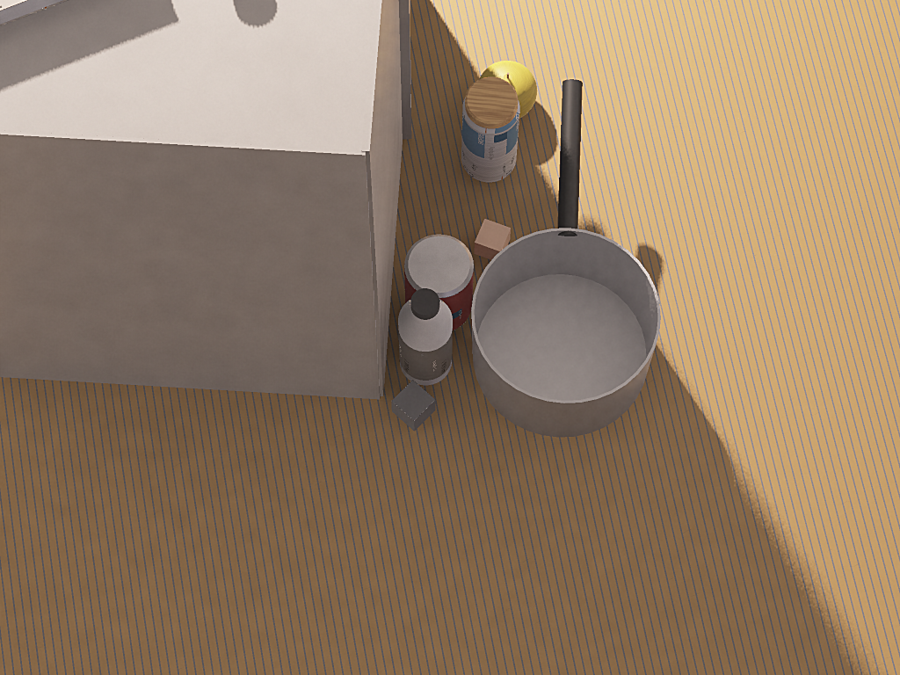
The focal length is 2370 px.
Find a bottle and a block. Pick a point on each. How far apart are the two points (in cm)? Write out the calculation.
Bottle: at (425, 337), depth: about 247.6 cm
Block: at (413, 405), depth: about 254.8 cm
Difference in the image plane: about 7.4 cm
Depth difference = 254.8 - 247.6 = 7.2 cm
Distance = sqrt(difference in the image plane^2 + depth difference^2) = sqrt(7.4^2 + 7.2^2) = 10.3 cm
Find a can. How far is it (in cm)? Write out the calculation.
Pixel: (442, 273)
Edge pixels: (404, 282), (472, 282)
Size in the image = 472 - 404 = 68 px
True size: about 7.2 cm
Distance from the camera = focal length * true size / size in the image = 2370 * 7.2 / 68 = 250.9 cm
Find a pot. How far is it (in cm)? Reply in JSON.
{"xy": [564, 315], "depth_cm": 262.0}
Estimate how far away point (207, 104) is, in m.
2.045
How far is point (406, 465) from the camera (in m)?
2.559
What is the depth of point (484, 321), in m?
2.617
